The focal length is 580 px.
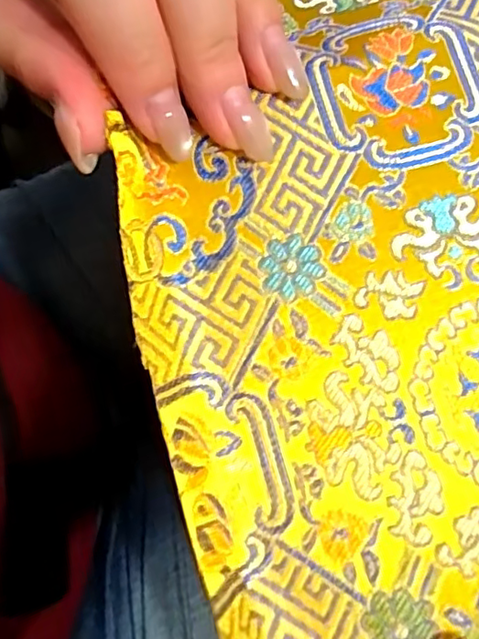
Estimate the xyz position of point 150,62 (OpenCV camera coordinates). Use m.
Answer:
(-0.019, -0.055, 0.116)

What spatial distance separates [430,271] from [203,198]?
2.24 inches

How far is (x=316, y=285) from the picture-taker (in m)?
0.140

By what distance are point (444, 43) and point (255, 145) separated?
5.7 cm

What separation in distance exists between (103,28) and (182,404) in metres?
0.082

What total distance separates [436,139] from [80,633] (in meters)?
0.409

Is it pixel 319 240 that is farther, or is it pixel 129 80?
pixel 319 240

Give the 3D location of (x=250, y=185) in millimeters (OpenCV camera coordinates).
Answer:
(3, -34, 139)

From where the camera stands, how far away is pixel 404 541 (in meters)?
0.142

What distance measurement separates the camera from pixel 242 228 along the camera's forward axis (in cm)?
14.0

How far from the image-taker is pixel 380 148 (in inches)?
5.47

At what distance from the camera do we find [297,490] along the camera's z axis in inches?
5.56

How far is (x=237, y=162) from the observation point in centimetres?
13.9

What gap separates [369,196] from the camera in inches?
5.49

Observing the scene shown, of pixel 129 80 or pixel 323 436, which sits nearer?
pixel 129 80

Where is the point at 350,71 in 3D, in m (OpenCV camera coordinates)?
(0.029, -0.064, 0.139)

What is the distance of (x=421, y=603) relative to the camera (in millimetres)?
142

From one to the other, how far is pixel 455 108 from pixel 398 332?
0.189 feet

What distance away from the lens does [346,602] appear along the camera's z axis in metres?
0.142

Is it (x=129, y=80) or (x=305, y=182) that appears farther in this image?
(x=305, y=182)
